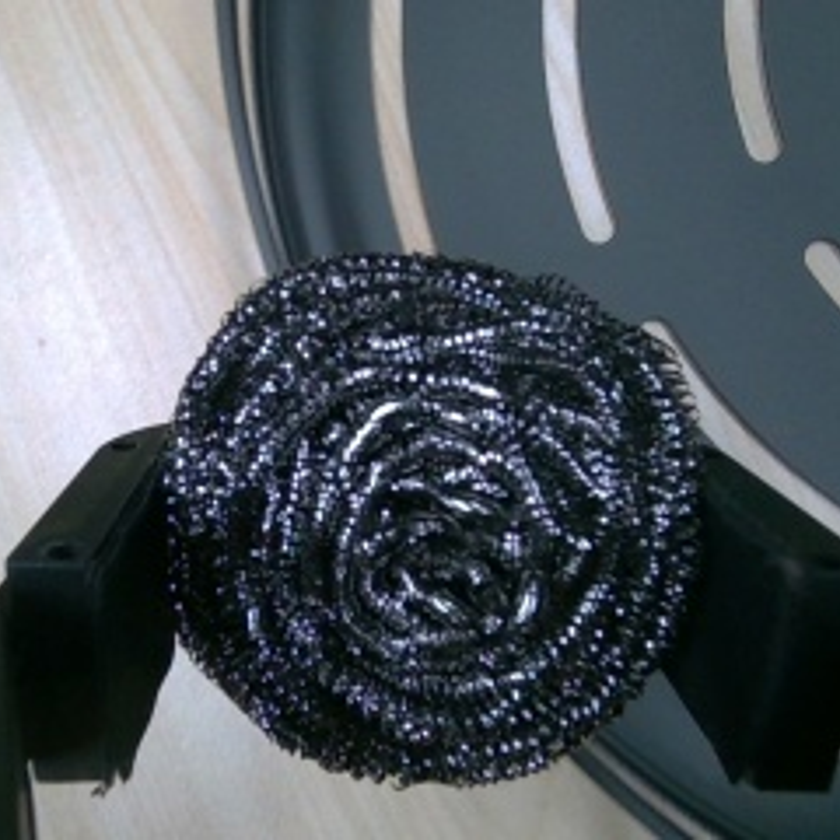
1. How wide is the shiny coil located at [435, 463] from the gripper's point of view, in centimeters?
5.2
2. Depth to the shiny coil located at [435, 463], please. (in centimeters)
7.0
